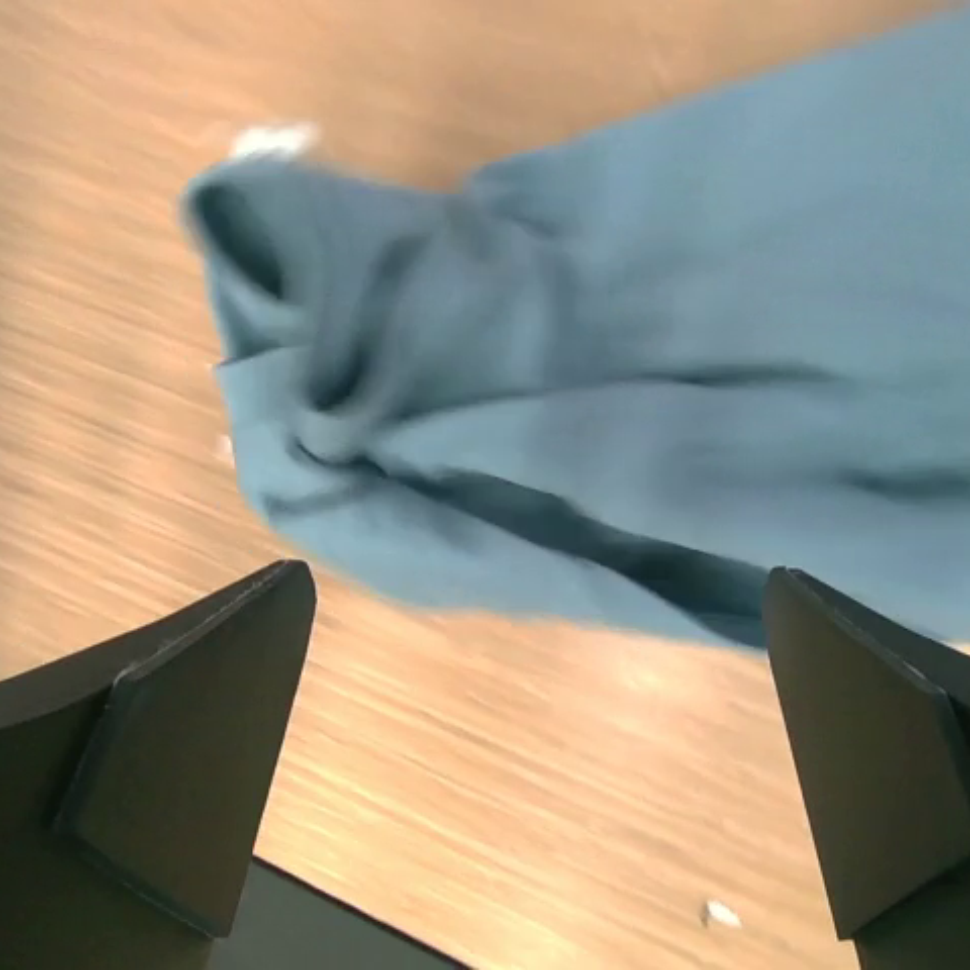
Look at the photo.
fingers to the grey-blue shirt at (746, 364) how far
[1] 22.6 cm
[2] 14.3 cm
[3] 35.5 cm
1
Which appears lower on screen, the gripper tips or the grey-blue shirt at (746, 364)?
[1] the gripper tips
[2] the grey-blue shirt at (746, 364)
1
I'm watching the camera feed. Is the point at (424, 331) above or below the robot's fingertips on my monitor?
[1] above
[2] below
1
